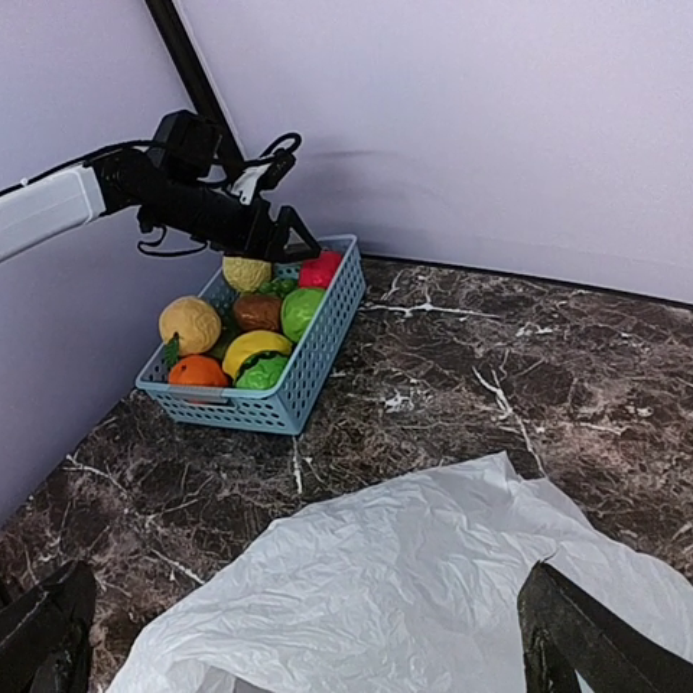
[request] How much do the fingers need to go left or right to get in line with the plastic bag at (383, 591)?
[reply] The side offset from the fingertips to the plastic bag works out to 1.1 inches right.
[request] side-to-side offset of the small blue lattice plastic basket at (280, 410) from fingertips
[reply] The left-right offset of the small blue lattice plastic basket with respect to the end effector is 1.2 inches left.
[request] At what distance from the camera does the small blue lattice plastic basket appear?
[reply] Measured from the camera, the small blue lattice plastic basket is 20.0 inches away.
[request] The plastic bag — how far ahead of the fingertips along the approach axis?
[reply] For the fingertips to be even with the plastic bag, the arm must advance 2.0 inches.
